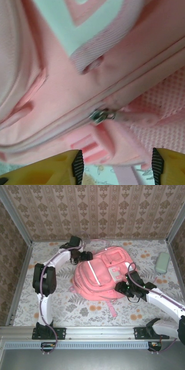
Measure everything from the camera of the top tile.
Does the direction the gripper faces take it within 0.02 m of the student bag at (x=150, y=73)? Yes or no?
No
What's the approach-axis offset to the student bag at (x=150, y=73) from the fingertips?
2.6 cm
